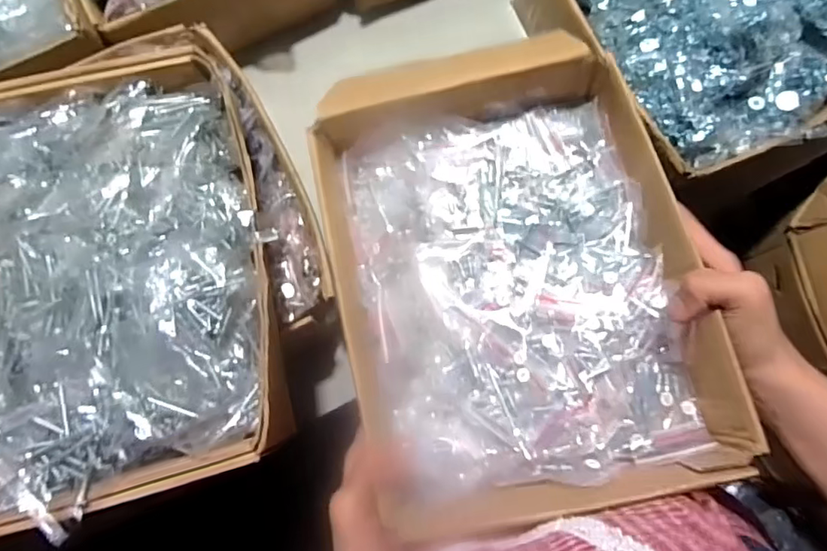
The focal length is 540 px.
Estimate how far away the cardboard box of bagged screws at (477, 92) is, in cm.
42.8
